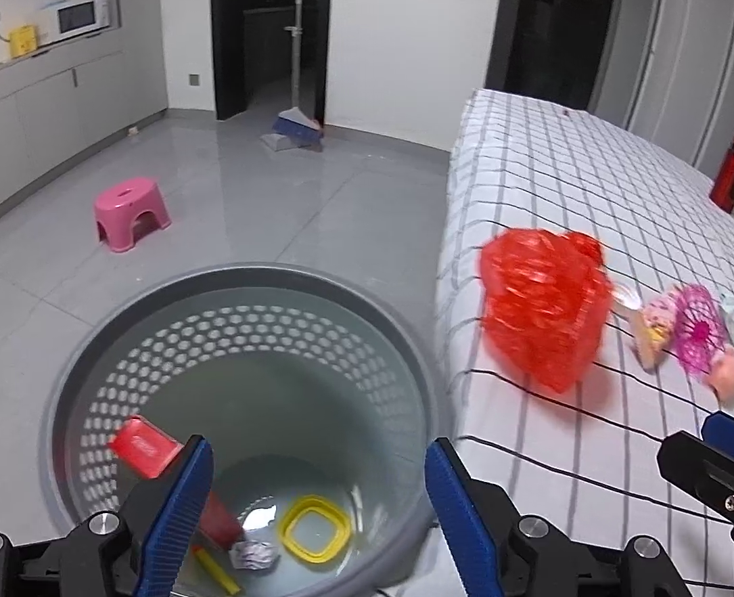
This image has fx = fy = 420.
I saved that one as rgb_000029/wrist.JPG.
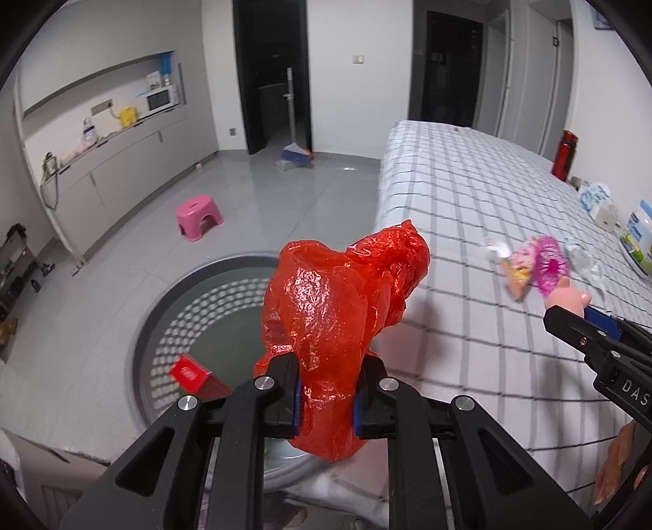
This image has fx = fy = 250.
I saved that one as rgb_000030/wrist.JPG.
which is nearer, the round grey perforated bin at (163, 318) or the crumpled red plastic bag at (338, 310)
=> the crumpled red plastic bag
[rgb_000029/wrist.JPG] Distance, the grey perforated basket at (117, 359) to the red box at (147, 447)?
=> roughly 7.6 cm
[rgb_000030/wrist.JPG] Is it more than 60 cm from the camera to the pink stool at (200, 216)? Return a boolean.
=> true
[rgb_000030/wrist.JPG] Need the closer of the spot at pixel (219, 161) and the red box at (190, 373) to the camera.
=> the red box at (190, 373)
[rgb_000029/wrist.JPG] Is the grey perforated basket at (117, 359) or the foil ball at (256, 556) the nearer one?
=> the grey perforated basket
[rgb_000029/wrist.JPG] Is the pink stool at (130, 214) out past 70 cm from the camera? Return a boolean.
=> true
